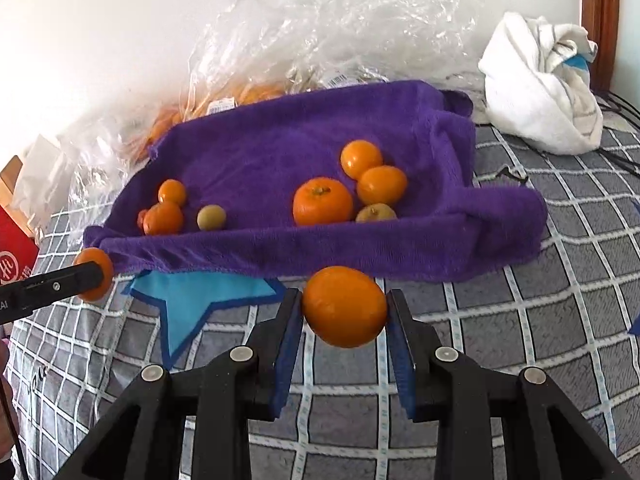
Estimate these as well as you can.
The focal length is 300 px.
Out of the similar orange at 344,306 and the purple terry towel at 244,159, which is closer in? the similar orange
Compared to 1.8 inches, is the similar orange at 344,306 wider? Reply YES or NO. NO
